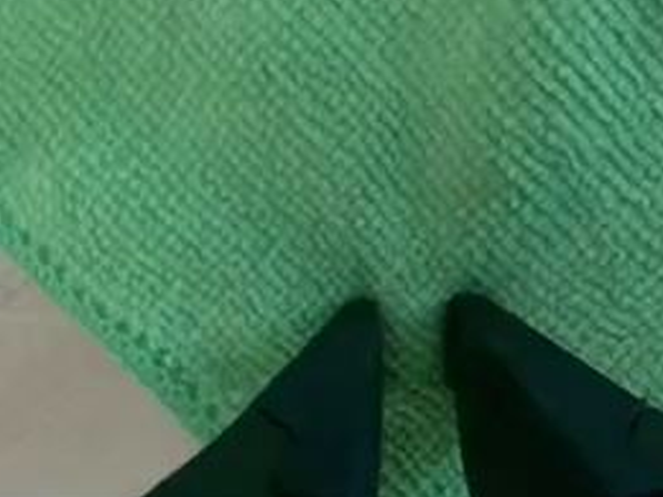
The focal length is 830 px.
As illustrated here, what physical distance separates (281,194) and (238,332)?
18 millimetres

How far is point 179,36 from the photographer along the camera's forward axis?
9.7 centimetres

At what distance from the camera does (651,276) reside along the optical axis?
9.7 cm

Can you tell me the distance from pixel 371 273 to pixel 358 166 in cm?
1.3

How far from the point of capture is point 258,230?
0.102 metres

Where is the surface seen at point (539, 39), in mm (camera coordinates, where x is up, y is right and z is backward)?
(24, 23, -92)

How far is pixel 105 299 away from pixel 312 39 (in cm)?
4.1

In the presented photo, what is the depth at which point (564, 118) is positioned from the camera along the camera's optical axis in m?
0.093

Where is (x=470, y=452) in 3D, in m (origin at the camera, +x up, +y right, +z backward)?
(-0.022, 0.015, -0.092)

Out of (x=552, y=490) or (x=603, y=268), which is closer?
(x=552, y=490)

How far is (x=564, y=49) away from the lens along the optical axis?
91 millimetres

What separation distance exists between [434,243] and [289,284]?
0.061 ft

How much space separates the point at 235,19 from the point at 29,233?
37 millimetres

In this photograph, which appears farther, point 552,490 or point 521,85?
point 521,85

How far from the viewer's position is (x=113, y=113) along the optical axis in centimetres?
9.9

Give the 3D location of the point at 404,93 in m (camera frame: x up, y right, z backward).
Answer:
(0.018, 0.009, -0.097)

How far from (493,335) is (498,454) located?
15 millimetres

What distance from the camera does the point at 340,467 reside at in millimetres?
66

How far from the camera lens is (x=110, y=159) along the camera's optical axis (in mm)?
101

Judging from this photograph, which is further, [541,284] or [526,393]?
[541,284]

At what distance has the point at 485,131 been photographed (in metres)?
0.096
